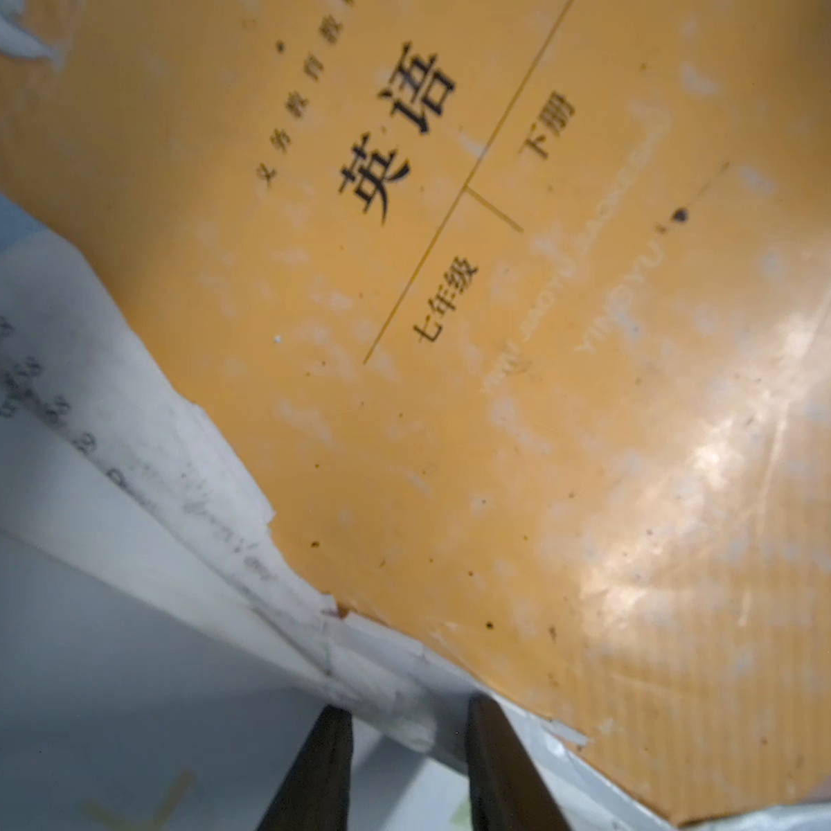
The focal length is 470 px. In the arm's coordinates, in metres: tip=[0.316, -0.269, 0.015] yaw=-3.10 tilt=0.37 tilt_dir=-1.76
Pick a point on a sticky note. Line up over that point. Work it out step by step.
Sticky note: at (46, 401)
Spot straight below the gripper: (417, 687)
Gap right in the picture ≈ -0.065 m
Gap up in the picture ≈ 0.056 m
Picture right, in the arm's axes = (cos(yaw), sin(yaw)) = (cos(-3.10), sin(-3.10)) = (-0.999, -0.042)
Picture up, in the arm's axes = (-sin(yaw), cos(yaw)) = (0.042, -0.999)
Move = gap right · picture right + gap up · picture up = -0.065 · (-0.999, -0.042) + 0.056 · (0.042, -0.999) = (0.067, -0.053) m
New position = tip + move = (0.316, -0.269) + (0.067, -0.053) = (0.383, -0.322) m
Length of the move = √(0.067² + (-0.053)²) = 0.085 m
Lined up already (within 0.02 m)? 0.085 ≥ 0.02, so no
